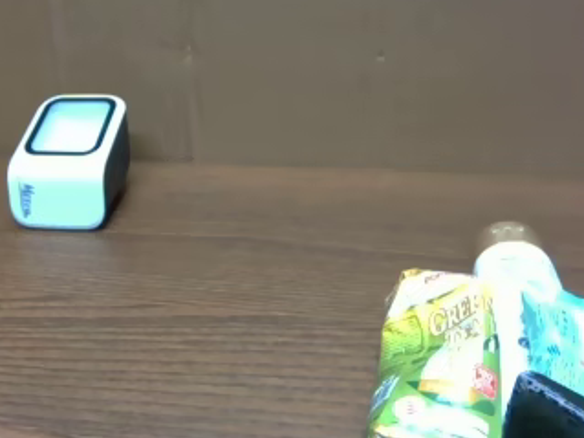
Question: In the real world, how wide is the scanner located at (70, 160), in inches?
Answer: roughly 4.3 in

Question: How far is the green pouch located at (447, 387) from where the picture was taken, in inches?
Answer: roughly 10.7 in

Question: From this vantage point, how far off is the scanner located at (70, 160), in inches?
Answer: roughly 20.3 in

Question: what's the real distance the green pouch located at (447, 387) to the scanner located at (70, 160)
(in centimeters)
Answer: roughly 35.5 cm

